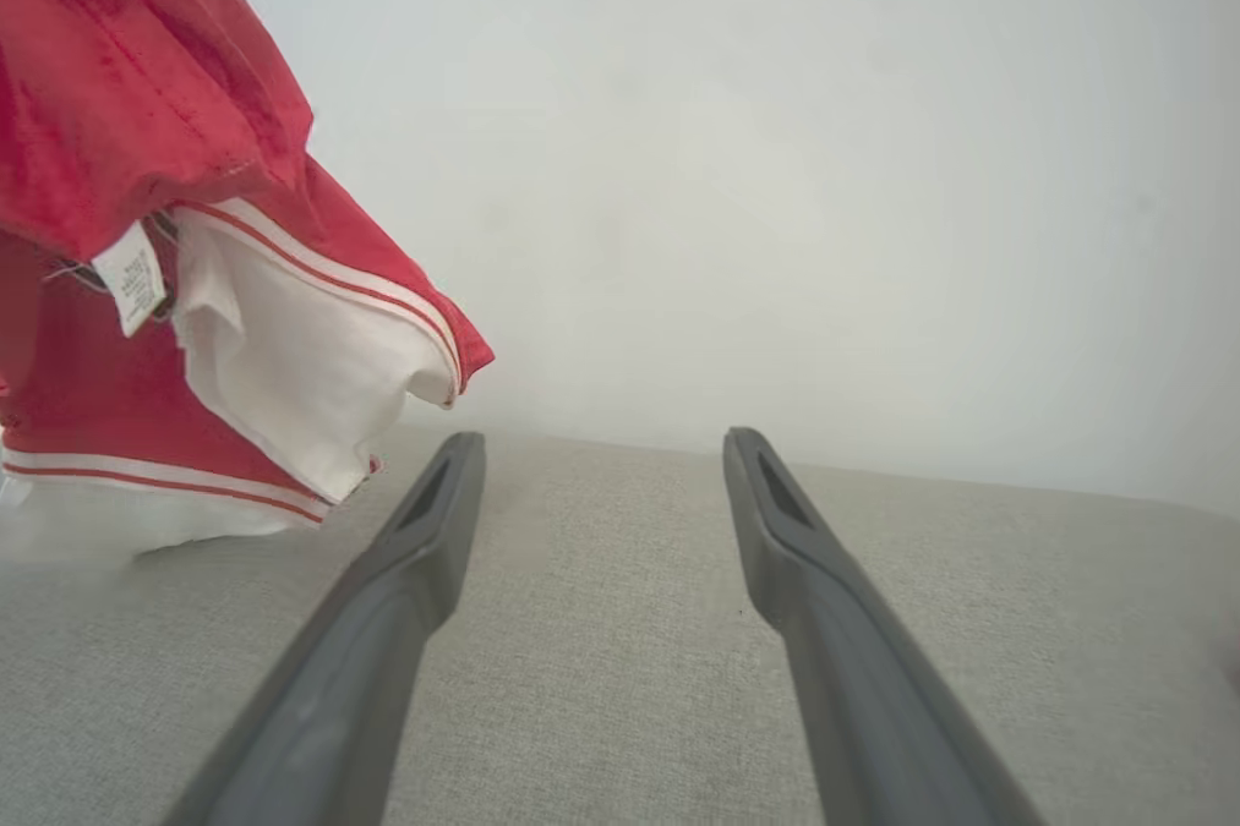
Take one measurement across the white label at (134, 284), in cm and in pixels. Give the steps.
Physical size ≈ 2.6 cm
Edge pixels: (115, 243), (149, 315)
Apparent size = √((149 − 115)² + (315 − 243)²) = 80 px
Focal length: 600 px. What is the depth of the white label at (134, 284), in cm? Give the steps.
Depth = focal length × physical size ÷ apparent size = 600 × 2.6 ÷ 80 = 19.5 cm
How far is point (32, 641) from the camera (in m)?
0.312
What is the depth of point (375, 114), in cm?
61.9
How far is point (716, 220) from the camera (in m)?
0.584
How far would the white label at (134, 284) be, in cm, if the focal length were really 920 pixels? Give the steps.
Depth = focal length × physical size ÷ apparent size = 920 × 2.6 ÷ 80 = 29.9 cm
